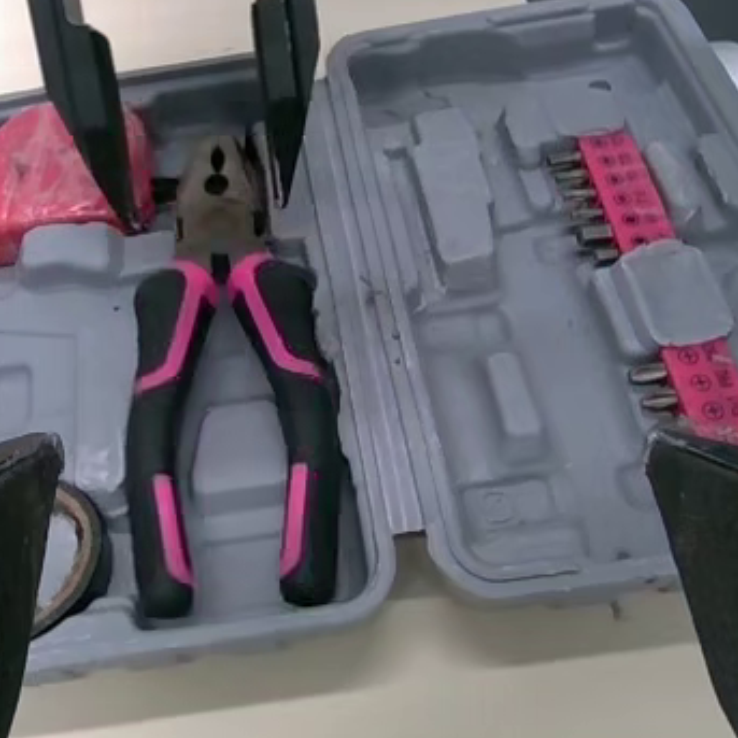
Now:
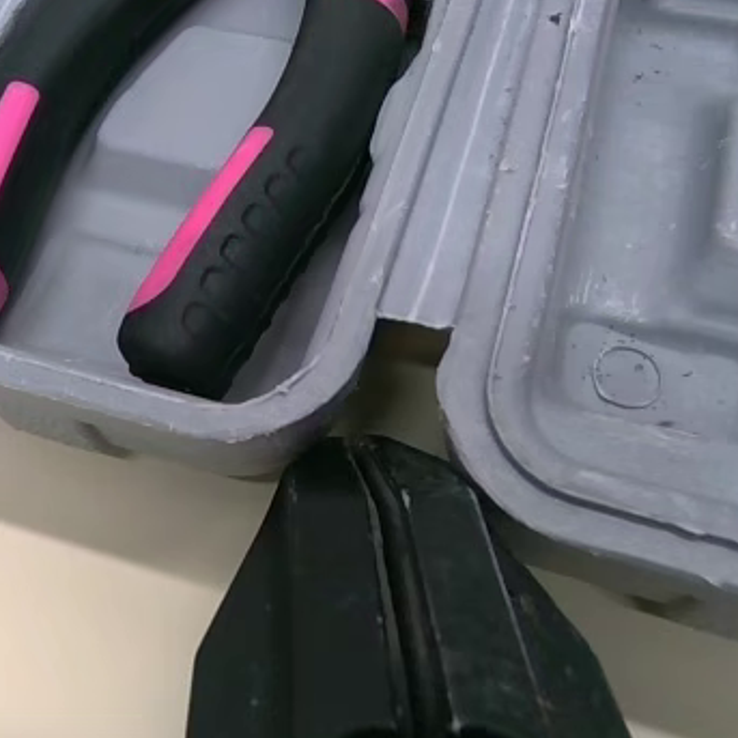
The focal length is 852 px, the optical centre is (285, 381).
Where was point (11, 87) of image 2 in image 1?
[155, 489]
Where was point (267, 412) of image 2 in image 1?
[371, 596]
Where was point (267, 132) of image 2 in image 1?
[304, 465]
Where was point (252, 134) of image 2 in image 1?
[296, 468]
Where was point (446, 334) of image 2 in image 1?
[423, 531]
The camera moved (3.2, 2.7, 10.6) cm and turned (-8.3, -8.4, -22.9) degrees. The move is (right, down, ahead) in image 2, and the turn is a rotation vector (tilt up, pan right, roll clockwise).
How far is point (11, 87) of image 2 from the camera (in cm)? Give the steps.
In image 1: (155, 489)
Lens distortion: small
With the camera's turn undone = (155, 489) rotated by (8.3, 8.4, 22.9) degrees = (271, 334)
Shift in x = 271 − 11 = 260 px
Pixels from centre = 271 − 285 = -14 px
Depth = (focal length × move right − pixels from centre × move ahead) / shift = (852 × 3.2 − (-14) × 10.6) / 260 = (2726.4 − (-148.4)) / 260 = 2874.8 / 260 = 11.1 cm
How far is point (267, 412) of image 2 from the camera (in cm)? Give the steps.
In image 1: (371, 596)
Lens distortion: small
With the camera's turn undone = (371, 596) rotated by (8.3, 8.4, 22.9) degrees = (426, 515)
Shift in x = 426 − 267 = 159 px
Pixels from centre = 426 − 285 = 141 px
Depth = (focal length × move right − pixels from centre × move ahead) / shift = (852 × 3.2 − 141 × 10.6) / 159 = (2726.4 − 1494.6) / 159 = 1231.8 / 159 = 7.7 cm
